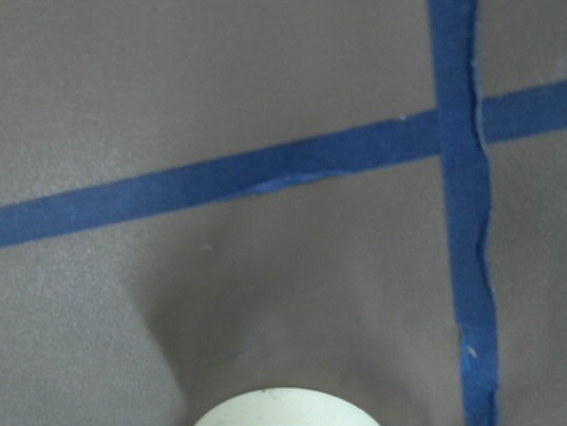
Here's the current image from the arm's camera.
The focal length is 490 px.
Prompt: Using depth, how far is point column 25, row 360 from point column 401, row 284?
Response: 115 millimeters

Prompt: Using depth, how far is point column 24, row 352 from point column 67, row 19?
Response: 98 millimeters

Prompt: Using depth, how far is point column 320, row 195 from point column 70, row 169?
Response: 63 millimeters

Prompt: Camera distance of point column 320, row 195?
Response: 125 millimeters

